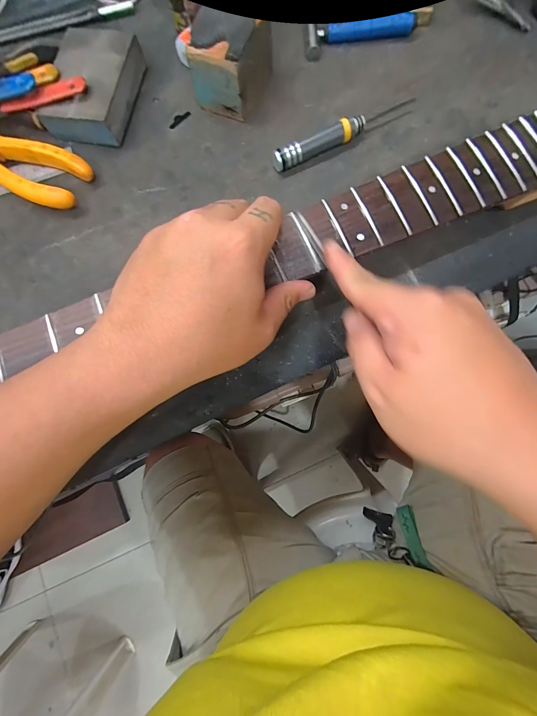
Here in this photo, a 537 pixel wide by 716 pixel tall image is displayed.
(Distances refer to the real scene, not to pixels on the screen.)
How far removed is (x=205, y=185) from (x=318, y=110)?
13.3cm

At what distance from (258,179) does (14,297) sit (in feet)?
0.797

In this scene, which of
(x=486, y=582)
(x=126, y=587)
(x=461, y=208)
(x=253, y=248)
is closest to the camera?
(x=253, y=248)

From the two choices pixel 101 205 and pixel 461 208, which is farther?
pixel 101 205

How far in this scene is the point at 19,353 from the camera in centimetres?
21.2

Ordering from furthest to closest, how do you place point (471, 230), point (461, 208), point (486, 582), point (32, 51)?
point (486, 582)
point (32, 51)
point (471, 230)
point (461, 208)

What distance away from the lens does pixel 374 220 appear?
0.752 feet

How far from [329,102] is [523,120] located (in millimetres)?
167

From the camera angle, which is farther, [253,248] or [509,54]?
[509,54]

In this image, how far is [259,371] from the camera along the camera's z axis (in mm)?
250

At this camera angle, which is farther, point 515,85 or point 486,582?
point 486,582

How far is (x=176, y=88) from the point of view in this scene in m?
0.296

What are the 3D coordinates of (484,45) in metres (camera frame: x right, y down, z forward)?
(0.214, -0.310, 0.292)

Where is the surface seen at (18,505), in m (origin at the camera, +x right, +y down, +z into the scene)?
(-0.146, 0.086, 0.173)

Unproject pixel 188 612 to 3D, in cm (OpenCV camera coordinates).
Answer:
(-10.1, 32.2, 37.4)

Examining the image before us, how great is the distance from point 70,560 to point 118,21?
128.7 cm

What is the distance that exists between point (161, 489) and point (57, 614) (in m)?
0.926

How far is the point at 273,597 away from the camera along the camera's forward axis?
12.88 inches

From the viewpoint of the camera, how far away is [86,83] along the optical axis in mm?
262

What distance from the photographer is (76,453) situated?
175 mm

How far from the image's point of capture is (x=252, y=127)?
11.31 inches

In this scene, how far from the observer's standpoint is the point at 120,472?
0.932 m

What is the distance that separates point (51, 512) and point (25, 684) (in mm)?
472
